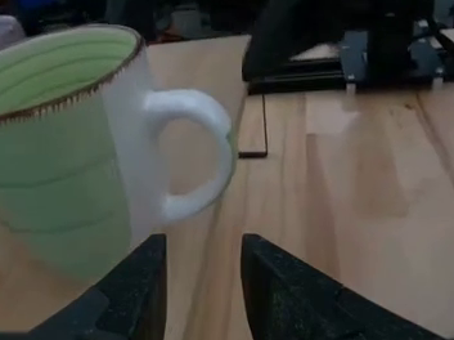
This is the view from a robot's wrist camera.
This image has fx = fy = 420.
- Turning the camera which way, left or right, would succeed in moving the green mug toward the centre of the frame?
- Left
- Would the green mug survive a crop that discards the right half of the image?
- Yes
